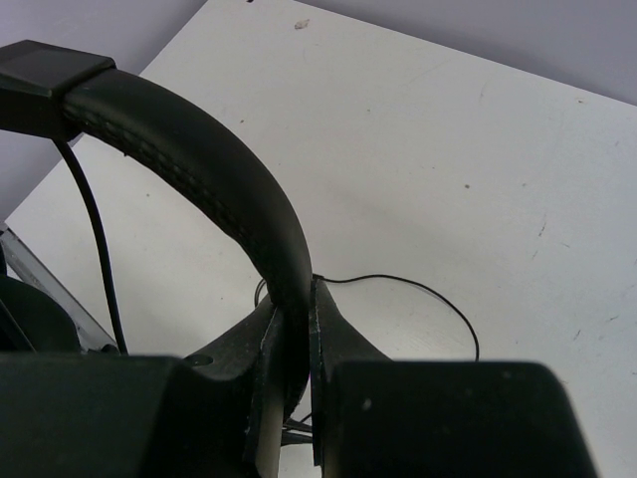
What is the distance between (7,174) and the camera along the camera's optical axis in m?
0.756

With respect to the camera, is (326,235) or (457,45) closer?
(326,235)

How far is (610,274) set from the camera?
0.460 metres

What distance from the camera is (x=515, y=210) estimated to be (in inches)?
20.35

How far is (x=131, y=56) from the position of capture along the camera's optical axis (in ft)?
2.719

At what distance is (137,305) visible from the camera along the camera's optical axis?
0.610 metres

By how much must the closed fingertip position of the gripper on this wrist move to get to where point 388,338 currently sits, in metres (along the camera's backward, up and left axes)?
(-0.347, -0.102, -0.095)

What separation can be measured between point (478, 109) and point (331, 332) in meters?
0.589

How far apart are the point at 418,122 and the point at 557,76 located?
0.212 meters

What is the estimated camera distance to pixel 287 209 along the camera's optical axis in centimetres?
11.2

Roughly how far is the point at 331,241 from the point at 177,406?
1.742ft

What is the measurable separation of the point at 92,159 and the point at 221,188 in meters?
0.812

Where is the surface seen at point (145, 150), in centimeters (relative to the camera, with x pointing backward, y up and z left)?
(-8.6, 2.1, 3.8)

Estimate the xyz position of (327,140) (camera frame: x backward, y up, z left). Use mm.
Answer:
(-638, 170, -15)

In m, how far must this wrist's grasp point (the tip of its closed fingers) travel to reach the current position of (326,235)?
0.425

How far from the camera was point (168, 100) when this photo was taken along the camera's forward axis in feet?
0.309

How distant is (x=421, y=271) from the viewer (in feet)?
1.701

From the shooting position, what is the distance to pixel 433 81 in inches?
24.78

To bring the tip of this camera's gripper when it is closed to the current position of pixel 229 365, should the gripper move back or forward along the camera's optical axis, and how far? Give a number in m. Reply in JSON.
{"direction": "back", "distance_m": 0.075}

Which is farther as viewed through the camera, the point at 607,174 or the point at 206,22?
the point at 206,22

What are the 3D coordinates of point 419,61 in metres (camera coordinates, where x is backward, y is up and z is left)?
(-0.651, 0.309, -0.170)

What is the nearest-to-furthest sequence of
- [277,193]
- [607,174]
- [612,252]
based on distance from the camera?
[277,193] → [612,252] → [607,174]

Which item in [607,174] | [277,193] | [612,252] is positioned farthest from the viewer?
[607,174]

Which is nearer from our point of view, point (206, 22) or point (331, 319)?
point (331, 319)

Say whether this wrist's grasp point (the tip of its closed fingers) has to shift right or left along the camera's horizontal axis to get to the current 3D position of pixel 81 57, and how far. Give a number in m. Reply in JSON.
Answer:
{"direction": "left", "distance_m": 0.050}

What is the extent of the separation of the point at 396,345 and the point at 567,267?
231mm
